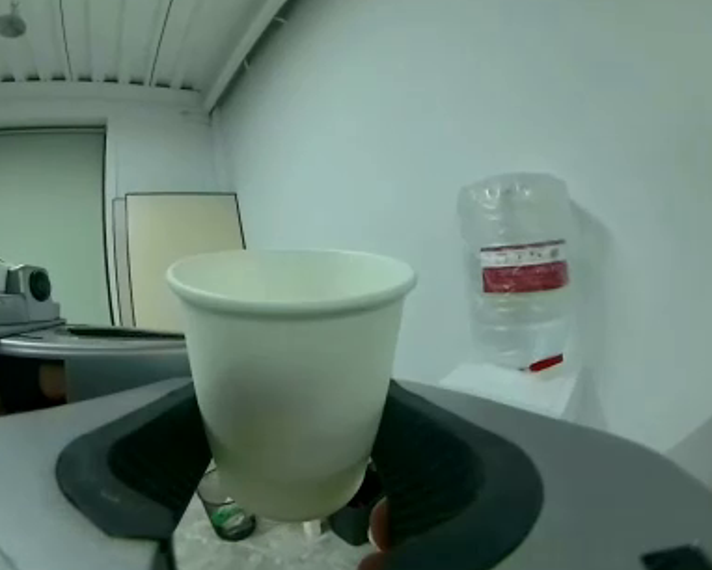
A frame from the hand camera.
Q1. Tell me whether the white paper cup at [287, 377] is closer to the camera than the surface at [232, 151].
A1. yes

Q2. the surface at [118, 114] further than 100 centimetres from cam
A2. yes

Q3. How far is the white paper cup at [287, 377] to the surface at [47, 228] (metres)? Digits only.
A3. 2.828

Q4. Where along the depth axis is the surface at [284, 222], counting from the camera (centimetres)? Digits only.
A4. 166.2

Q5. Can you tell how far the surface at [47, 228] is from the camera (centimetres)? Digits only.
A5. 140.6

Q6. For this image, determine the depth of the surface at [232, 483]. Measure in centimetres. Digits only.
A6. 9.1

